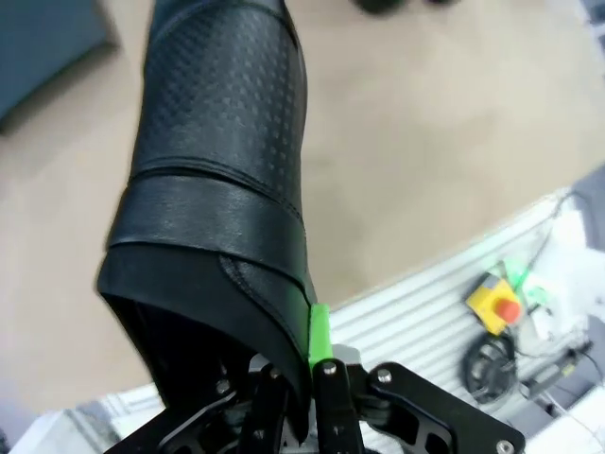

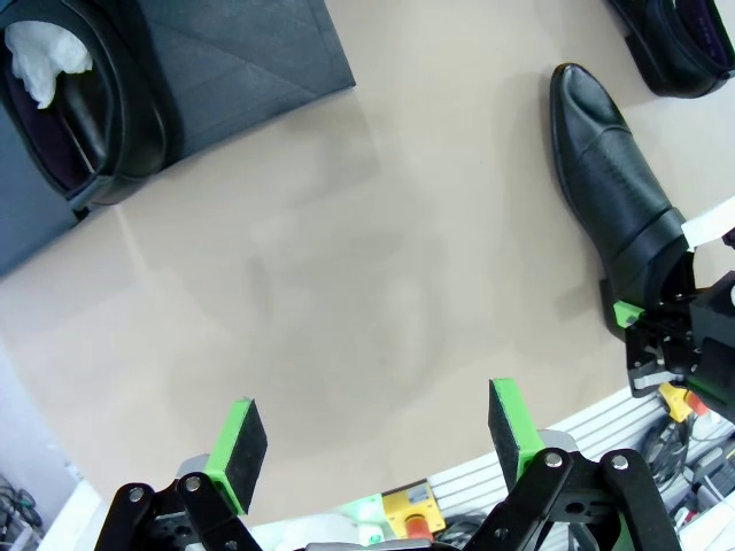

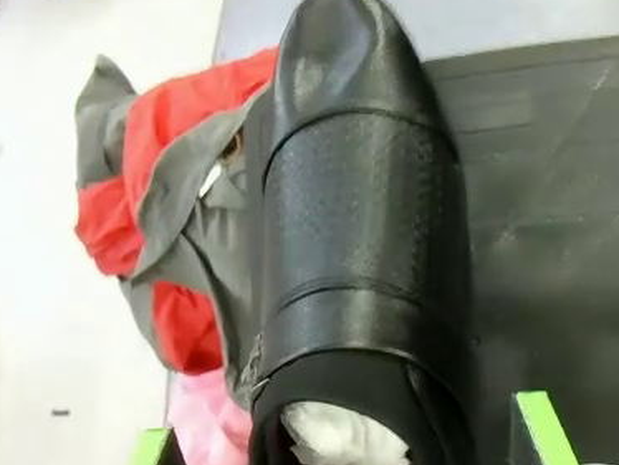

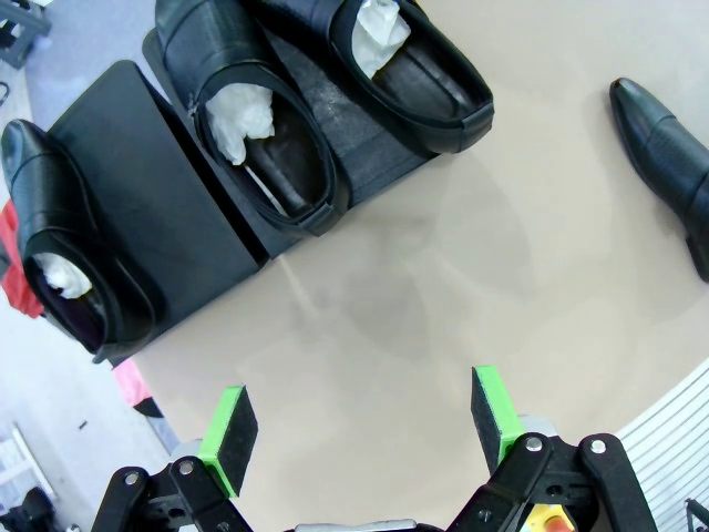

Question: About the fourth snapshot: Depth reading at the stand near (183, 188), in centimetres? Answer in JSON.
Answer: {"value_cm": 33.4}

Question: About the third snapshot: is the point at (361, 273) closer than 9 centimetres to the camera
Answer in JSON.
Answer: {"value": false}

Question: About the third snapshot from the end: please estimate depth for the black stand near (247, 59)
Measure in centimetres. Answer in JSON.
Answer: {"value_cm": 23.3}

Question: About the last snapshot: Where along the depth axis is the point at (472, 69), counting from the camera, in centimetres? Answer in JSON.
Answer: {"value_cm": 25.6}

